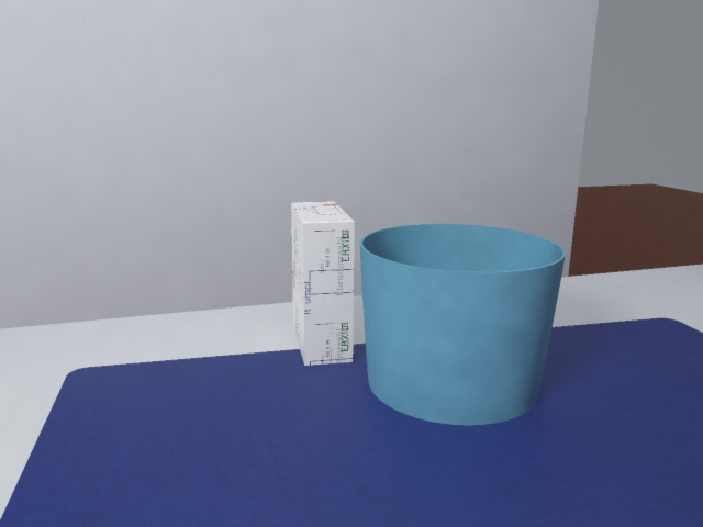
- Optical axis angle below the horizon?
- 16°
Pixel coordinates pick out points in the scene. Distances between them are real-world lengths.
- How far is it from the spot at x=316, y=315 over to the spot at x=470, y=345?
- 14 cm
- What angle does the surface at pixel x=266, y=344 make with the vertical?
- 90°
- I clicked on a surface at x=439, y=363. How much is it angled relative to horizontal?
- 85°
